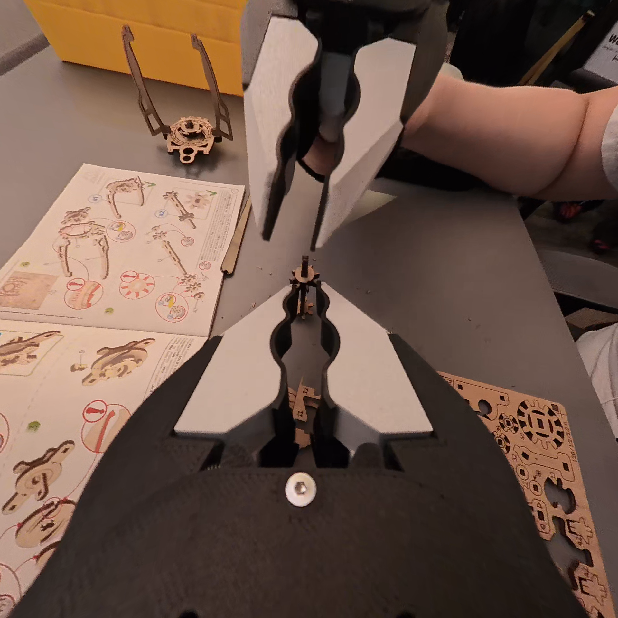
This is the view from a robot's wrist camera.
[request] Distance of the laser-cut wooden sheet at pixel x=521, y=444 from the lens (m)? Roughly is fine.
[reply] 0.16
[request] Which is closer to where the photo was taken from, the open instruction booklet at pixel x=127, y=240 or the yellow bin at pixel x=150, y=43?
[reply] open instruction booklet
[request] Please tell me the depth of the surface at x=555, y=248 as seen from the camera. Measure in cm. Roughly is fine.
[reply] 135
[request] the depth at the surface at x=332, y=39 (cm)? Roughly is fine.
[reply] 13
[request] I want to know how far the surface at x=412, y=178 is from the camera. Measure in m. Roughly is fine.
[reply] 0.28
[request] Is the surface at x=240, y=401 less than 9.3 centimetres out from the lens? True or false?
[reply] true
